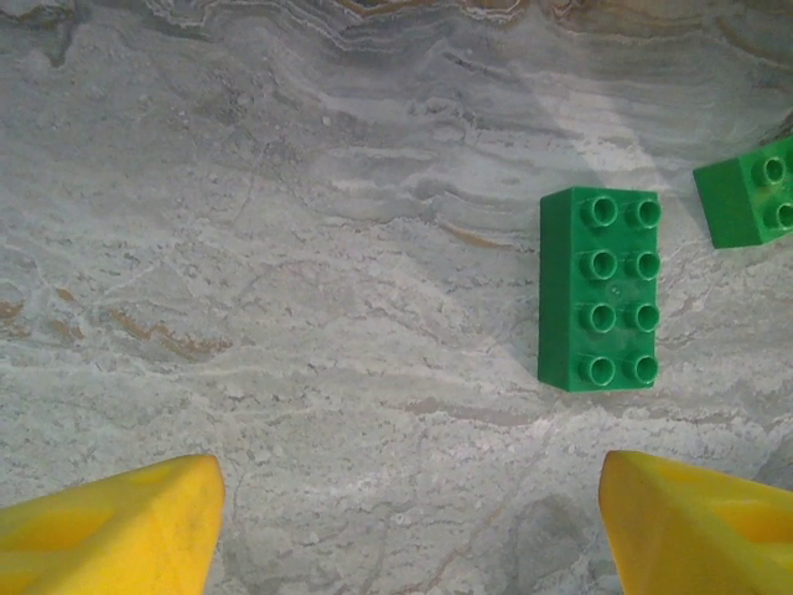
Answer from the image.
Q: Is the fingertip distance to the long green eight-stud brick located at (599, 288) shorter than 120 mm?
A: Yep.
